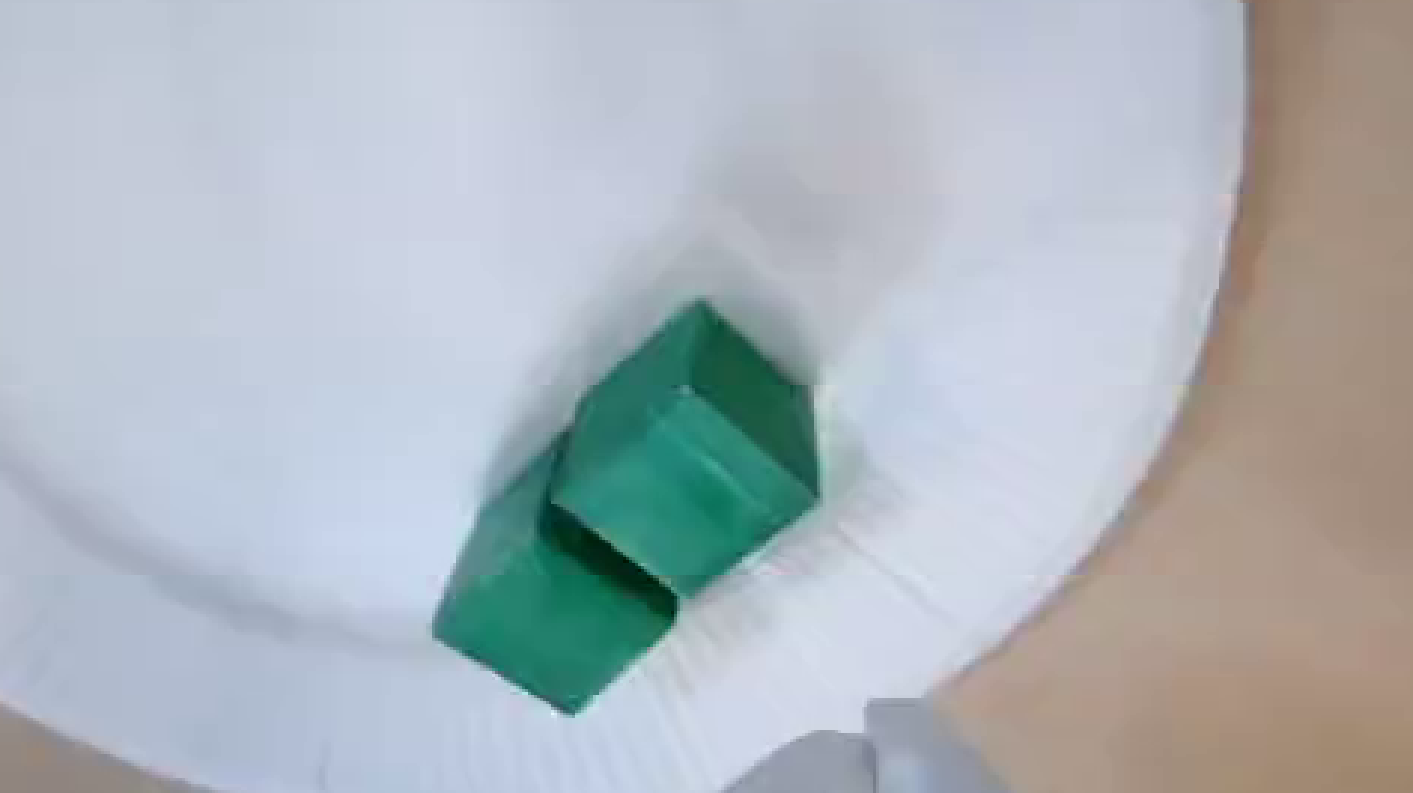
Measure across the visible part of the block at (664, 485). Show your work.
Actual size ≈ 5.7 cm
Opposite edges: (486, 664), (779, 371)
Size in the image = sqrt((779 - 486)^2 + (664 - 371)^2) = 414 px
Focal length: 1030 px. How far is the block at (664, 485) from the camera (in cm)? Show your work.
Depth = focal length * actual size / size in the image = 1030 * 5.7 / 414 = 14.2 cm
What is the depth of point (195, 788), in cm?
20.7
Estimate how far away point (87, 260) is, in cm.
14.5
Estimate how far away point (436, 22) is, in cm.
12.6
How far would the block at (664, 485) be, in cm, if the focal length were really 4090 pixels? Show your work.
Depth = focal length * actual size / size in the image = 4090 * 5.7 / 414 = 56.3 cm
